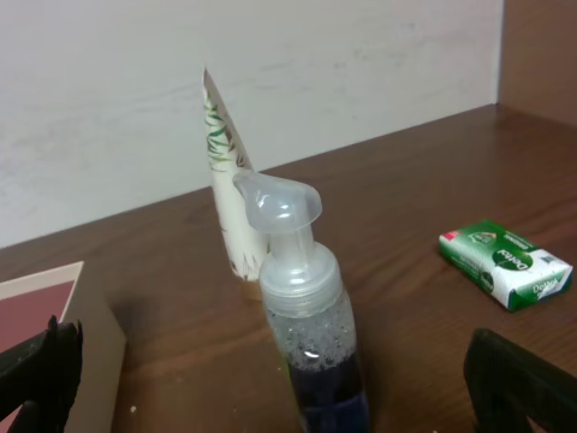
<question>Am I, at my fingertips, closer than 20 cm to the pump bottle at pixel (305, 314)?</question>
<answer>yes</answer>
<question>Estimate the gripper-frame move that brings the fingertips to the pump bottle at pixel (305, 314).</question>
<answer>right: 1.6 cm; down: 4.6 cm; forward: 7.4 cm</answer>
